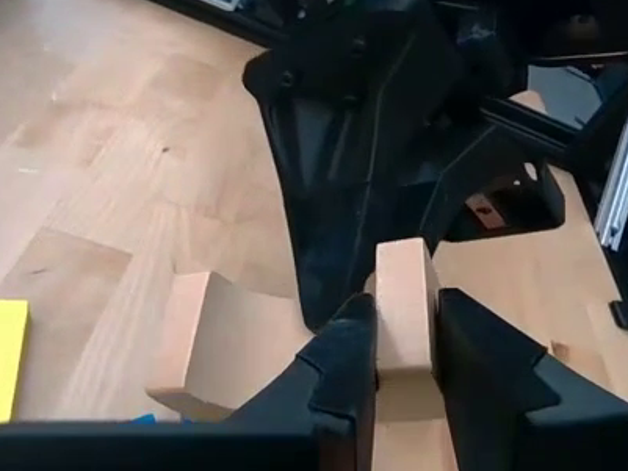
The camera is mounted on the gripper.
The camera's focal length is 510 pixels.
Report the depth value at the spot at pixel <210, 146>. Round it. 14 inches
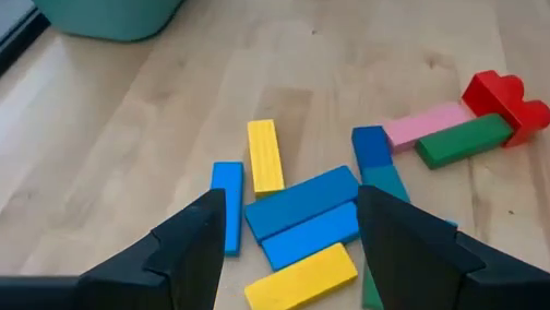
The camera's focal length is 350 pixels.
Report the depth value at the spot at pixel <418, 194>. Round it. 11 inches
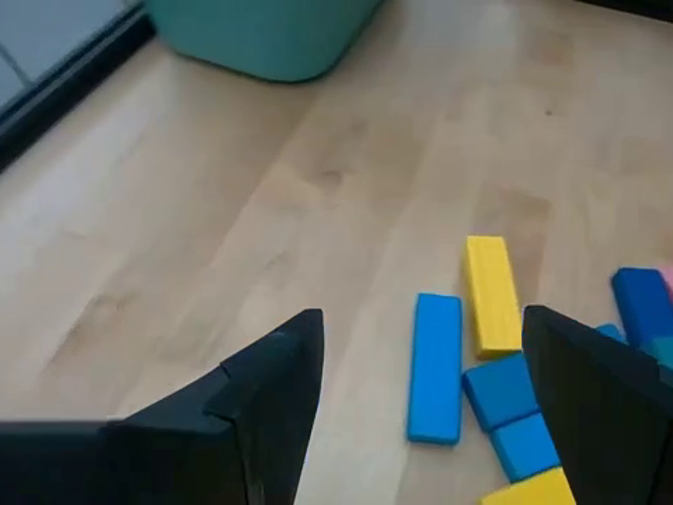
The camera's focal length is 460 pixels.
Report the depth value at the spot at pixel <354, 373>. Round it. 9 inches
